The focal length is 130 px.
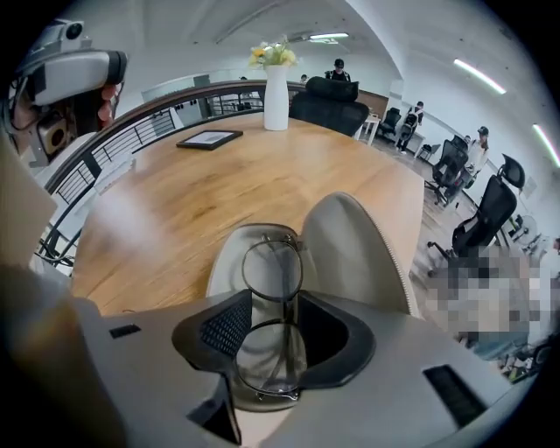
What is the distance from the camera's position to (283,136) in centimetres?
41.6

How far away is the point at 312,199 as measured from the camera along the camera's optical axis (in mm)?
221

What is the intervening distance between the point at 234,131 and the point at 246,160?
0.225 m

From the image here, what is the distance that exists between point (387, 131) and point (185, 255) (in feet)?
18.785

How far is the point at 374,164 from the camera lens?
1.113 feet

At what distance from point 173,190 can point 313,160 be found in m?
0.332

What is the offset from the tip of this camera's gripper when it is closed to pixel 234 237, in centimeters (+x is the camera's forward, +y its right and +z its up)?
(4.2, -4.4, 3.8)

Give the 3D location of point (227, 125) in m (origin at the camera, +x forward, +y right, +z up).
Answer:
(0.529, -0.248, 0.481)

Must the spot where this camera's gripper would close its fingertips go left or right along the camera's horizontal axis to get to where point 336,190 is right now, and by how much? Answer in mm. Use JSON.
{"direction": "right", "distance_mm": 118}

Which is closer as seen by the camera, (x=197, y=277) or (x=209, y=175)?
(x=197, y=277)

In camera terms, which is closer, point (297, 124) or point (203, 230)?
point (203, 230)

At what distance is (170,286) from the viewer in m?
0.121

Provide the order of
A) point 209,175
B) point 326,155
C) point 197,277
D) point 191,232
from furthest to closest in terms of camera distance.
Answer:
point 326,155
point 209,175
point 191,232
point 197,277

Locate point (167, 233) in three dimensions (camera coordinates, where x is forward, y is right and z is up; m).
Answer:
(0.166, -0.170, -0.013)

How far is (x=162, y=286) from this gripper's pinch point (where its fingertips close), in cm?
13.6

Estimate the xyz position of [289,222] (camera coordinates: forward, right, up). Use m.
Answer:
(0.188, 0.014, 0.003)

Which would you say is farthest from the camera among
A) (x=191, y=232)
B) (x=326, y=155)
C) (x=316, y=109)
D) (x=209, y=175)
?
(x=316, y=109)

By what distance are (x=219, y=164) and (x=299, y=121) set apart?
0.581 m

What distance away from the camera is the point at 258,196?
0.719 ft

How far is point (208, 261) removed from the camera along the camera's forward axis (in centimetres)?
14.6

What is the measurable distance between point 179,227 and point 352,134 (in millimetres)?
890

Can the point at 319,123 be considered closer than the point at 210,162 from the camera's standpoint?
No

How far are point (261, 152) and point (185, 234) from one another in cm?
27.6

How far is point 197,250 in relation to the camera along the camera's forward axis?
0.153 metres

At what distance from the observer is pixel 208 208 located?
19.9 cm

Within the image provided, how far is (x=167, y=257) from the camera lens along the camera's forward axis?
0.143 meters
